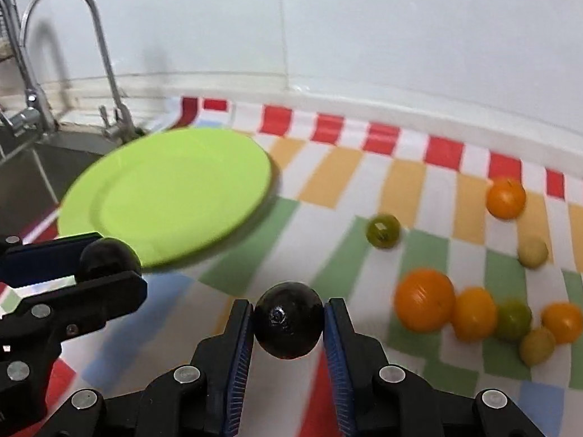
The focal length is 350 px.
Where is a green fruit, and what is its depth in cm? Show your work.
Pixel: (382, 230)
Opposite edges: (383, 213), (383, 249)
Span in pixels = 249 - 213 = 36 px
Physical span ≈ 2.8 cm
Distance = focal length * physical span / span in pixels = 350 * 2.8 / 36 = 27.2 cm
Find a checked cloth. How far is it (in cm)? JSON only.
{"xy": [451, 178], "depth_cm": 33.3}
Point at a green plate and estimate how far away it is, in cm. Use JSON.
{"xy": [171, 195], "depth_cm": 33.1}
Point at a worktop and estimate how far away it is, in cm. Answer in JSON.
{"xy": [552, 230], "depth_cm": 26.5}
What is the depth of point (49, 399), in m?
0.17
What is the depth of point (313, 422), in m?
0.17
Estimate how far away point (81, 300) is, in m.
0.11
